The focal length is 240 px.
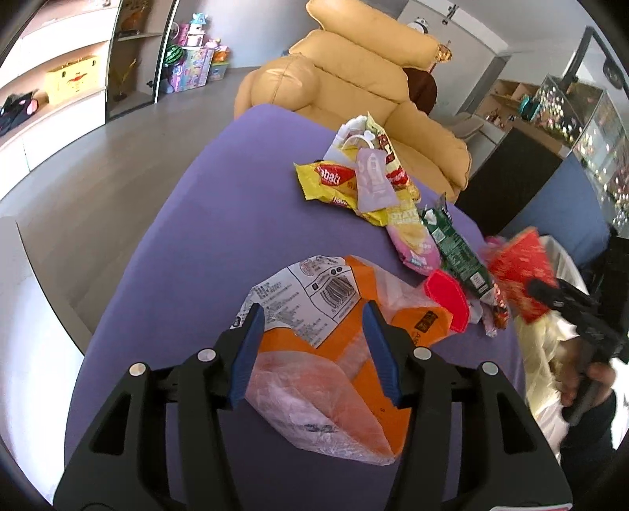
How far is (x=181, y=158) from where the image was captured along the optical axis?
0.96m

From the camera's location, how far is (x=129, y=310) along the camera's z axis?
113mm

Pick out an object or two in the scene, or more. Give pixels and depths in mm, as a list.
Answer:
- tan leather armchair (354, 90): 806 mm
- purple tabletop (205, 220): 177 mm

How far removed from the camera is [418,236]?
26.7 cm

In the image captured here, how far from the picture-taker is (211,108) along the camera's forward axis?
1372 millimetres

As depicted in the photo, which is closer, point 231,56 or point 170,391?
point 170,391

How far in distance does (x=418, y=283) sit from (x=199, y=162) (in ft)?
0.87

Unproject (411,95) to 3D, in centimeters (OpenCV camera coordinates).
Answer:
(84.0, -131.8, 160.9)

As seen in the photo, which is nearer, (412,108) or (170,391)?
(170,391)

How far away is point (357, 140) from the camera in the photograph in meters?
0.28

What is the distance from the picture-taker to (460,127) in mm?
2316

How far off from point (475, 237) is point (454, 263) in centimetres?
24.6

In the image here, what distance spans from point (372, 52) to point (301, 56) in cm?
40.0

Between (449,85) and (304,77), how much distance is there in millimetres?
4200

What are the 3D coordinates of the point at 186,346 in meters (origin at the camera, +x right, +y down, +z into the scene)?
(-0.074, 0.056, 0.120)

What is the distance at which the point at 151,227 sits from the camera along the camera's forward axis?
6.07 inches

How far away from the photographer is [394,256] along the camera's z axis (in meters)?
0.25

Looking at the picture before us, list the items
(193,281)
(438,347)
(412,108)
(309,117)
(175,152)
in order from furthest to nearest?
(175,152), (412,108), (309,117), (438,347), (193,281)
